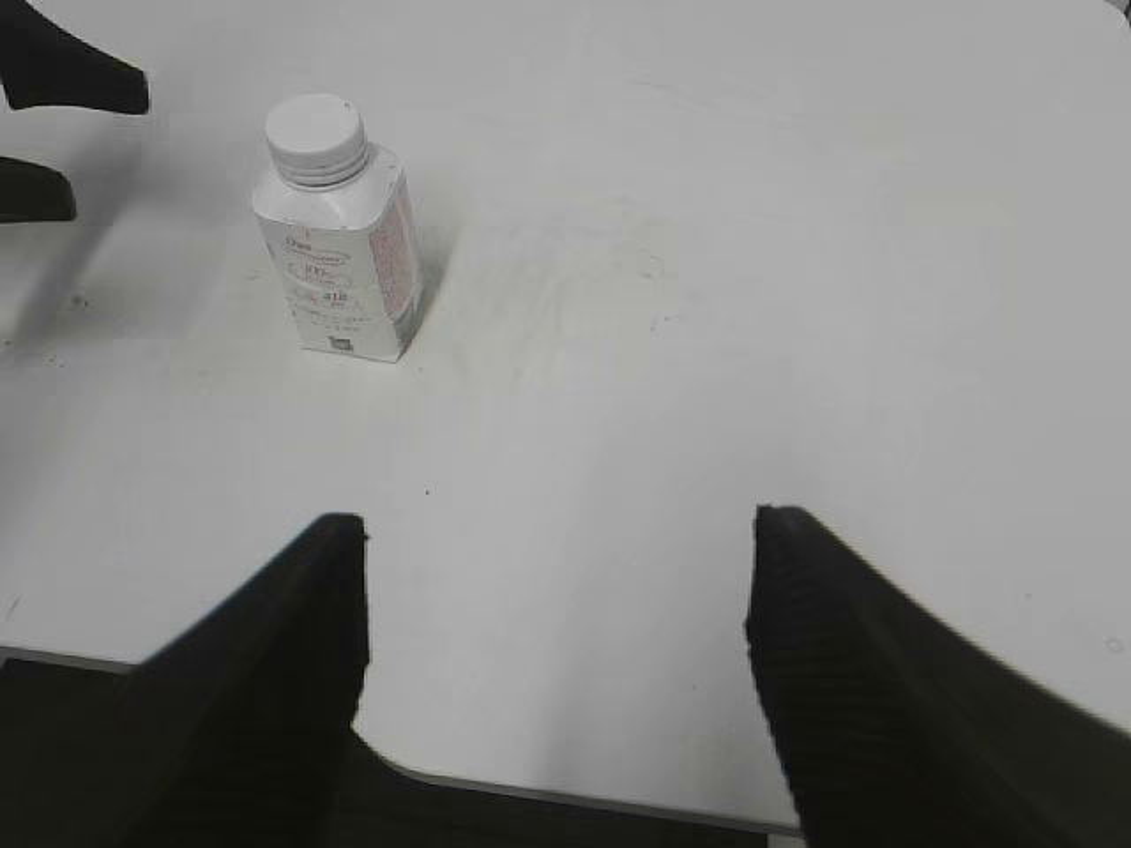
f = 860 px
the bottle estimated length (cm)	12.5
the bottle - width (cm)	6.4
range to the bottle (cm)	36.8
